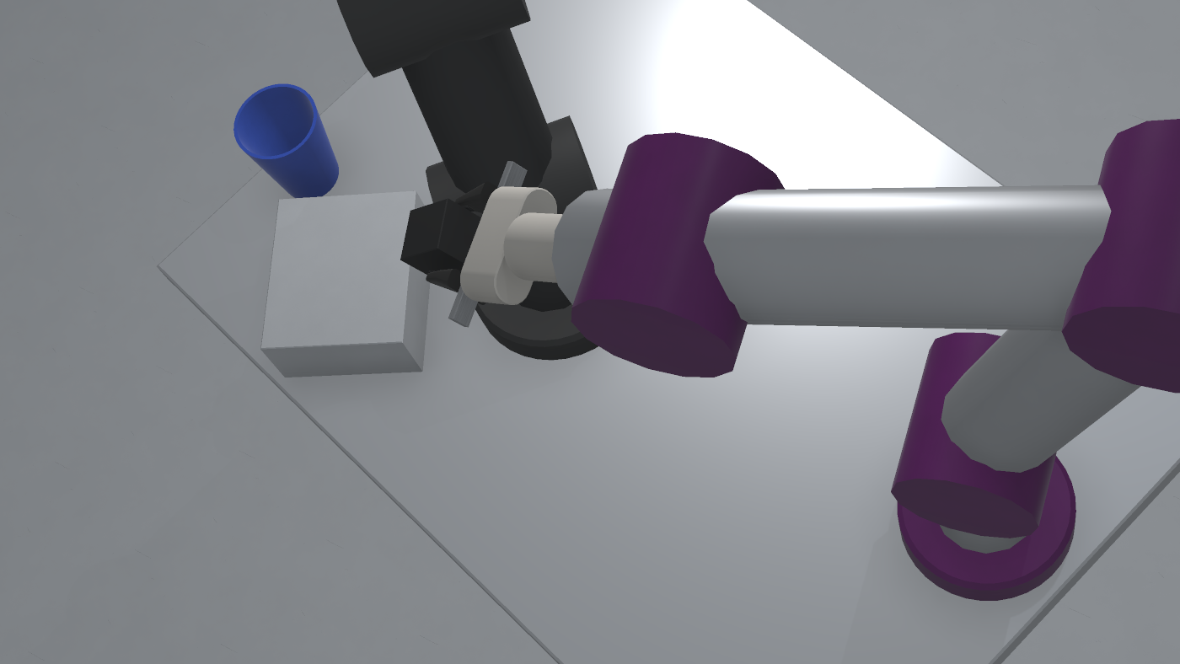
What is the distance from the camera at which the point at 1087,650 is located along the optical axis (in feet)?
6.71

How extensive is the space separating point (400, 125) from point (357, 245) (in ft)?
0.53

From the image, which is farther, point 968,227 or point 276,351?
point 276,351

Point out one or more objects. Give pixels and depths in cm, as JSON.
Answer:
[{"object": "box", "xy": [345, 287], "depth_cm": 159.9}]

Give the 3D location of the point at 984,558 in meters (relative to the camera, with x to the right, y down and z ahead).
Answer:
(0.290, 0.166, 1.426)

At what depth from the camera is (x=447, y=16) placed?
52.30 inches

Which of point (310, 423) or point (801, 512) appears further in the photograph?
point (310, 423)

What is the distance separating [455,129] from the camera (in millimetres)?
1408

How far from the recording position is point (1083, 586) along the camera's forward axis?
2074mm

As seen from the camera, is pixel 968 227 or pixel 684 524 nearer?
pixel 968 227

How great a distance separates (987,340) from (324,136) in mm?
641

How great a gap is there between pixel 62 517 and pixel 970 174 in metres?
1.27

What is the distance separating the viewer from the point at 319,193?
5.598 ft

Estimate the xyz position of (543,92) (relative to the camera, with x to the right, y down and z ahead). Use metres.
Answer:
(-0.041, -0.212, 1.713)

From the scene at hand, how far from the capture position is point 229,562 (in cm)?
228.4

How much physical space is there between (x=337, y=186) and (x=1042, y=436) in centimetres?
75.3

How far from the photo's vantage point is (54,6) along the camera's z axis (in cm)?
268.8

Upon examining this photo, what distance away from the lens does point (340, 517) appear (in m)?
2.28
